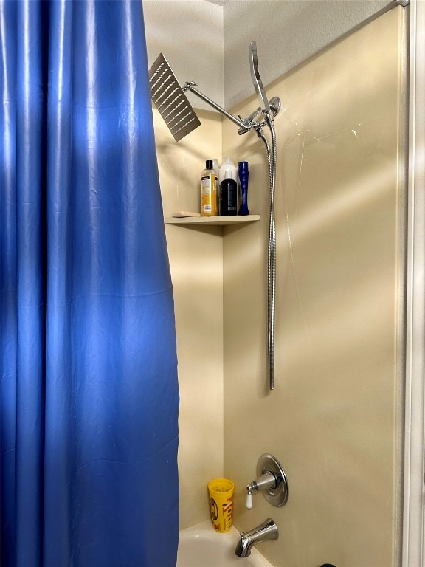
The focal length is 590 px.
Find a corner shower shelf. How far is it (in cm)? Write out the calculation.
Pixel: (212, 220)
Opposite edges: (165, 221), (259, 219)
Span in pixels = √((259 - 165)² + (221 - 219)²) = 94 px
Actual span ≈ 30.4 cm
Depth = focal length × actual span / span in pixels = 590 × 30.4 / 94 = 190.8 cm
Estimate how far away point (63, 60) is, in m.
1.261
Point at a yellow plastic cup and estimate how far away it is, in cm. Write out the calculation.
Pixel: (221, 503)
Opposite edges: (220, 478), (222, 532)
Span in pixels = √((222 - 220)² + (532 - 478)²) = 54 px
Actual span ≈ 18.6 cm
Depth = focal length × actual span / span in pixels = 590 × 18.6 / 54 = 203.2 cm
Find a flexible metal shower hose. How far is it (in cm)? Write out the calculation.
Pixel: (270, 252)
Opposite edges: (270, 123), (270, 389)
Span in pixels = 389 - 123 = 266 px
Actual span ≈ 81.9 cm
Depth = focal length × actual span / span in pixels = 590 × 81.9 / 266 = 181.7 cm
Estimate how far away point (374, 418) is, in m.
1.557
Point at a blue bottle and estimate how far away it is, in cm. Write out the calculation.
Pixel: (243, 187)
Opposite edges: (243, 162), (244, 214)
Span in pixels = √((244 - 243)² + (214 - 162)²) = 52 px
Actual span ≈ 17.2 cm
Depth = focal length × actual span / span in pixels = 590 × 17.2 / 52 = 195.2 cm
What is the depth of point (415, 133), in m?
1.450
